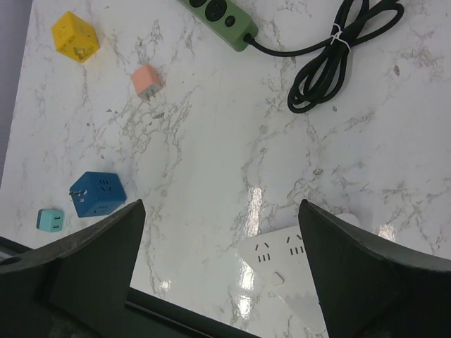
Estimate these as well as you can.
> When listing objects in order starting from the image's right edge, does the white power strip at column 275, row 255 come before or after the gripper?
before
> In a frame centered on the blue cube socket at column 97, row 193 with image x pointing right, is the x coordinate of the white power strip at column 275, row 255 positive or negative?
positive
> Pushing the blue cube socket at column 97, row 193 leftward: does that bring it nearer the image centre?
no
